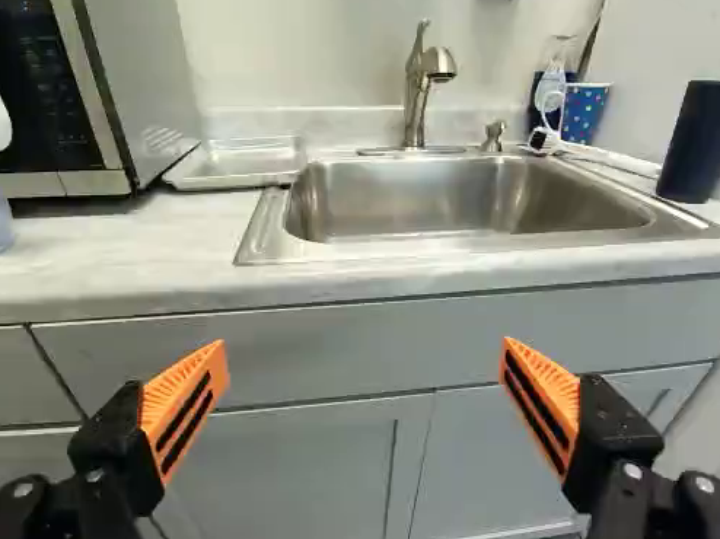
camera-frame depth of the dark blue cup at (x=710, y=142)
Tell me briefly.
Around 18.9 in.

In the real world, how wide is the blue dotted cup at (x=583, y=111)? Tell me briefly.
I'd put it at 3.2 in.

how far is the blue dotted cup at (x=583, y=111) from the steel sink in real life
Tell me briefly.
It's about 12.3 in.

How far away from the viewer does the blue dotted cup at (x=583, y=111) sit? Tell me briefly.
About 29.3 in from the camera.

